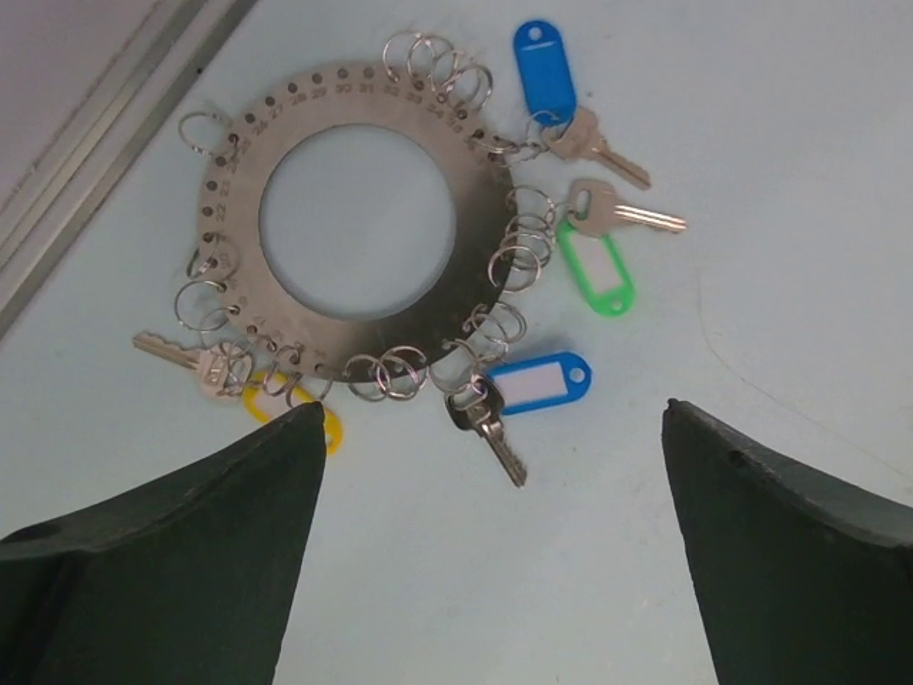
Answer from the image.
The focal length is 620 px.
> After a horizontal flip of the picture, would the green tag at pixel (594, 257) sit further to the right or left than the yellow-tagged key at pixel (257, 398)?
Left
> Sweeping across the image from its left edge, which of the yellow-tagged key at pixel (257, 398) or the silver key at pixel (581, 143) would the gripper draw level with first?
The yellow-tagged key
